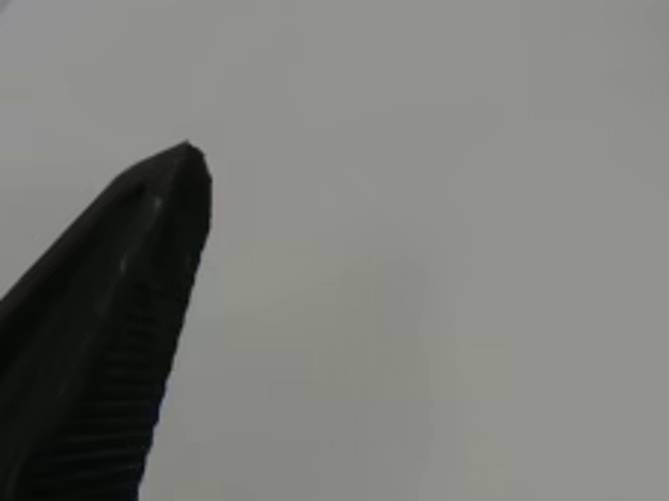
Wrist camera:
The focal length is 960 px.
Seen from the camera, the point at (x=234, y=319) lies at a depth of 325 mm.
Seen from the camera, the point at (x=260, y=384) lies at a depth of 304 mm.
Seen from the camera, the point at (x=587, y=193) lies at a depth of 345 mm.
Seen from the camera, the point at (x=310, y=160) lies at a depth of 378 mm.
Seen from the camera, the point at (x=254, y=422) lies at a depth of 294 mm.
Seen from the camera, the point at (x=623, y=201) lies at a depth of 339 mm.
